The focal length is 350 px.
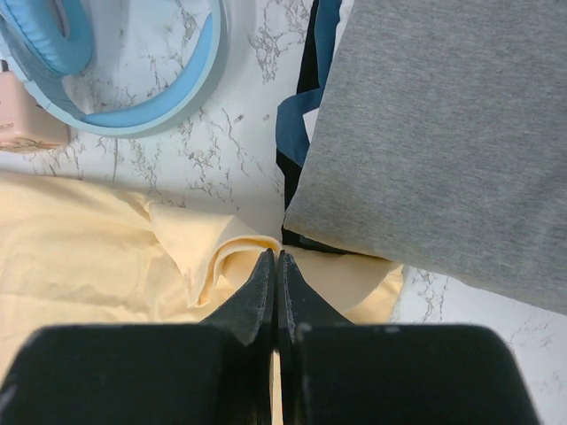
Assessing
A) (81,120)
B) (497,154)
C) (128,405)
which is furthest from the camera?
(81,120)

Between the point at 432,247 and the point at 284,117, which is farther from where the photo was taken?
the point at 284,117

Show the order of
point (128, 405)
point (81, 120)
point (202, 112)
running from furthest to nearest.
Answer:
point (202, 112), point (81, 120), point (128, 405)

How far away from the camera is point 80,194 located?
1.125 ft

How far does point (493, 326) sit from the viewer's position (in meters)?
0.30

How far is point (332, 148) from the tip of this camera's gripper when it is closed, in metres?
0.11

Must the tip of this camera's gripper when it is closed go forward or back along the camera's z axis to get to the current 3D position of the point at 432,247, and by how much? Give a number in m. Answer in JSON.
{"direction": "forward", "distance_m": 0.058}

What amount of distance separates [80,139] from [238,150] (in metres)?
0.17

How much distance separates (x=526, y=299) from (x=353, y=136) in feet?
0.47

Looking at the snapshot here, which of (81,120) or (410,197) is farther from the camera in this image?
(81,120)

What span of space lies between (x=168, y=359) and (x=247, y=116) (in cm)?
31.3

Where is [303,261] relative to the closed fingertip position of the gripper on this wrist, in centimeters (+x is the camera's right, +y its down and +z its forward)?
(2.1, 2.2, 16.0)

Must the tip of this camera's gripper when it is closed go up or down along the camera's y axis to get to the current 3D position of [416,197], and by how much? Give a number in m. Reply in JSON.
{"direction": "up", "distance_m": 0.030}

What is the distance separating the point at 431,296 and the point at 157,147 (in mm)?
293

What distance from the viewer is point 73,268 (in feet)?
1.15

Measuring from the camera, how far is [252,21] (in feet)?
1.07

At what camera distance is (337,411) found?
3.0cm

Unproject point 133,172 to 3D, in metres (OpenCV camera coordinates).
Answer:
(-0.147, -0.041, 0.342)

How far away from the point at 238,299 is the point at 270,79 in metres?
0.27

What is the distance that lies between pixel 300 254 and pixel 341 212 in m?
0.09

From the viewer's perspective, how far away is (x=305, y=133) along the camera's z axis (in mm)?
284

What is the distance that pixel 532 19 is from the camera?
0.20 m

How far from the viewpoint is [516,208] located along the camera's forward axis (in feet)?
0.64

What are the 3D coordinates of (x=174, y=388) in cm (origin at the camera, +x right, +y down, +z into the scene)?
(-1.0, 1.6, 3.1)

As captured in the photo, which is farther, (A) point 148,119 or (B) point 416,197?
(A) point 148,119

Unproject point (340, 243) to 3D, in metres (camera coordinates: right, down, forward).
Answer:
(0.040, 0.020, 0.238)

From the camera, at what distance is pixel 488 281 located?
7.90 inches
